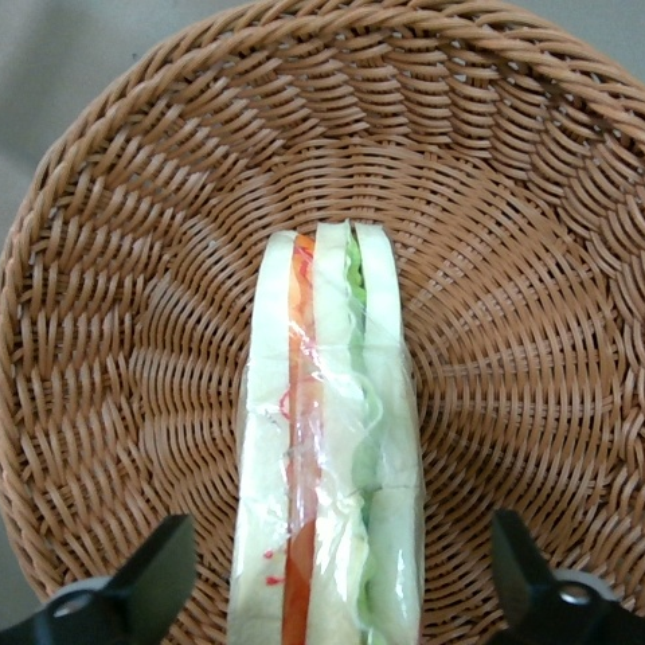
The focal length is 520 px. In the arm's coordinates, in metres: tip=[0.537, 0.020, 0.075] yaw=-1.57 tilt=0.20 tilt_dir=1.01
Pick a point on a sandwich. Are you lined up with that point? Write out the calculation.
Sandwich: pixel (331, 444)
Going straight down, the gripper lands at: (338, 497)
Error right in the picture ≈ 0.003 m
Error up in the picture ≈ 0.022 m
Picture right, in the arm's axes = (cos(yaw), sin(yaw)) = (cos(-1.57), sin(-1.57)) = (0.001, -1.000)
Picture up, in the arm's axes = (-sin(yaw), cos(yaw)) = (1.000, 0.001)
Move = error right * picture right + error up * picture up = 0.003 * (0.001, -1.000) + 0.022 * (1.000, 0.001) = (0.022, -0.003) m
Target = tip + move = (0.537, 0.020) + (0.022, -0.003) = (0.559, 0.017) m
Length of the move = sqrt(0.022^2 + (-0.003)^2) = 0.022 m
Lined up (within 0.02 m)? 0.022 >= 0.02, so no
